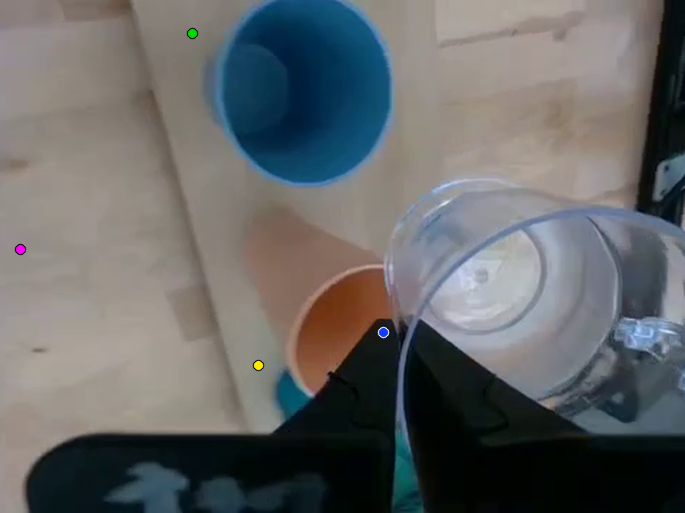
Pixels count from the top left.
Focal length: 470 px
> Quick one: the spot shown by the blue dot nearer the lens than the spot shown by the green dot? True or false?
true
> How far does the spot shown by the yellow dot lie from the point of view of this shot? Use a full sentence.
From where the picture was taken, the spot shown by the yellow dot is about 0.356 meters away.
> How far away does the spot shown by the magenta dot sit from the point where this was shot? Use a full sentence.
The spot shown by the magenta dot has a depth from the camera of 0.301 meters.
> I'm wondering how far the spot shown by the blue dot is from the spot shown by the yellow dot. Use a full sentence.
The direct distance between the spot shown by the yellow dot and the spot shown by the blue dot works out to 0.279 meters.
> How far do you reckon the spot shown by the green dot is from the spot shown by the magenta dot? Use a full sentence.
The distance from the spot shown by the green dot to the spot shown by the magenta dot is 0.178 meters.
